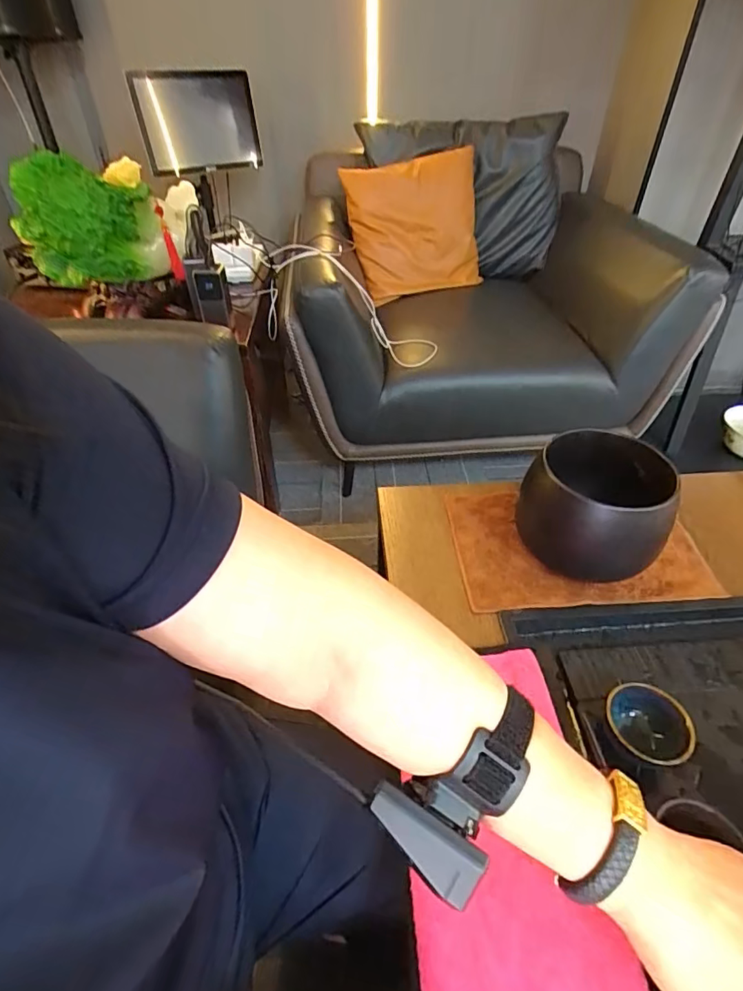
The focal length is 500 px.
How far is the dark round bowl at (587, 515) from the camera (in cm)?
52.6
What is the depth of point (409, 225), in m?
1.302
